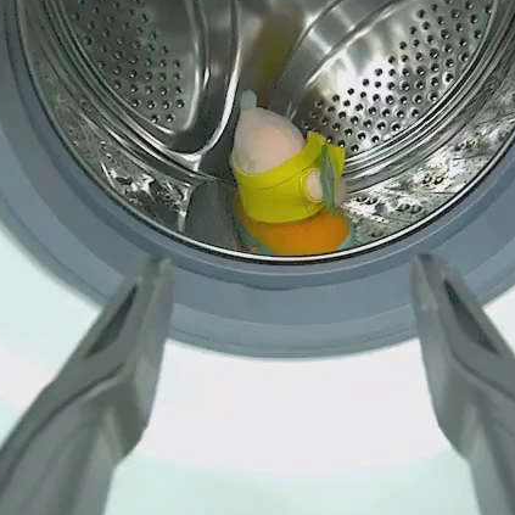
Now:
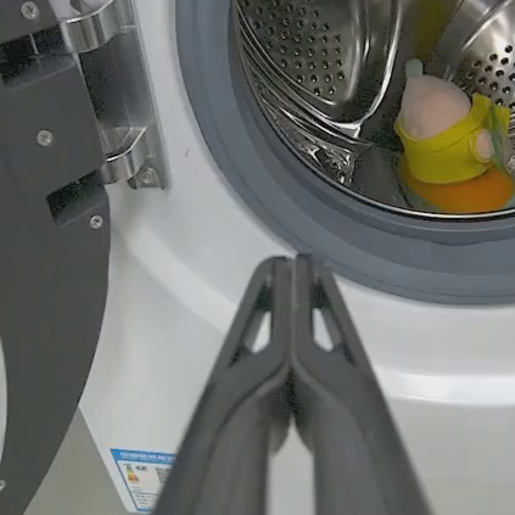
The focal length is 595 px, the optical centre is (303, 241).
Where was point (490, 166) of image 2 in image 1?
[321, 206]
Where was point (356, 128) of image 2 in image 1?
[196, 160]
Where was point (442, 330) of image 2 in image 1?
[252, 385]
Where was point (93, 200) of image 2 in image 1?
out of view
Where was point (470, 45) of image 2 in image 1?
[312, 83]
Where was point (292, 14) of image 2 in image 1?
[126, 32]
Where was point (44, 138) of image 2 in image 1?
out of view
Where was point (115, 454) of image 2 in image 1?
out of view
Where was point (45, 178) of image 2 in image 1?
out of view
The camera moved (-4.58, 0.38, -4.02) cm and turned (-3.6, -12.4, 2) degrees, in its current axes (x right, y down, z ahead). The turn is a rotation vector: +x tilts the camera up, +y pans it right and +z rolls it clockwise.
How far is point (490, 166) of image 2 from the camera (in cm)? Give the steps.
Match in image 1: (321, 206)
Lens distortion: small
Without the rotation = (321, 206) rotated by (3.6, 12.4, -2) degrees = (451, 164)
Disparity in x = 451 - 490 = -39 px
Pixels from centre = 451 - 303 = 148 px
Depth = (focal length * move right - pixels from centre * move ahead) / disparity = (595 * (-4.58) - 148 * (-4.02)) / (-39) = (-2725.1 - (-594.96)) / (-39) = -2130.14 / (-39) = 54.6 cm
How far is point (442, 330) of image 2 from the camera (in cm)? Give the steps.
Match in image 1: (252, 385)
Lens distortion: small
Without the rotation = (252, 385) rotated by (3.6, 12.4, -2) degrees = (386, 346)
Disparity in x = 386 - 442 = -56 px
Pixels from centre = 386 - 303 = 83 px
Depth = (focal length * move right - pixels from centre * move ahead) / disparity = (595 * (-4.58) - 83 * (-4.02)) / (-56) = (-2725.1 - (-333.66)) / (-56) = -2391.44 / (-56) = 42.7 cm
